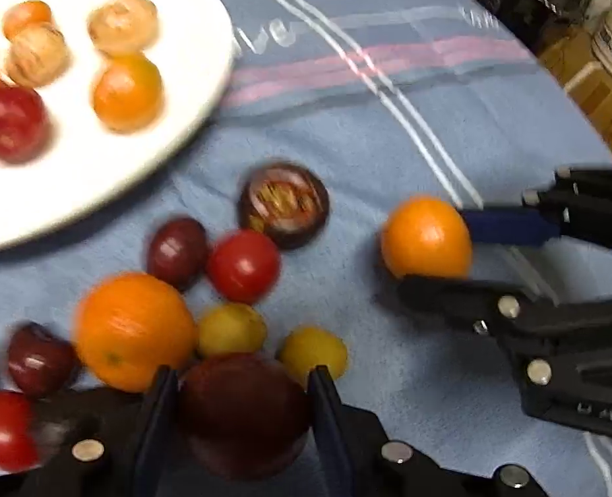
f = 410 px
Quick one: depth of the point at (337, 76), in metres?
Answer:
It's 0.240 metres away.
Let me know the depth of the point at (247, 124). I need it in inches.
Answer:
The camera is 8.3 inches from the point at (247, 124).
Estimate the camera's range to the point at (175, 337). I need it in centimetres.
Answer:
Roughly 13.0 centimetres.
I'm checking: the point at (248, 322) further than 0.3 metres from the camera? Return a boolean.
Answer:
False
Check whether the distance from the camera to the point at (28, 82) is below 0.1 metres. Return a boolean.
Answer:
False
